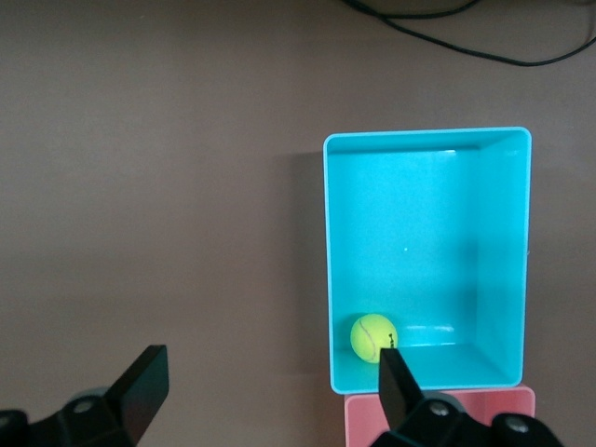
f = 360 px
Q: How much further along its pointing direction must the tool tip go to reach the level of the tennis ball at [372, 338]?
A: around 302 millimeters
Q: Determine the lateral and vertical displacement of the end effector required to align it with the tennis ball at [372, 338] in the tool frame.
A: right: 111 millimeters; down: 128 millimeters
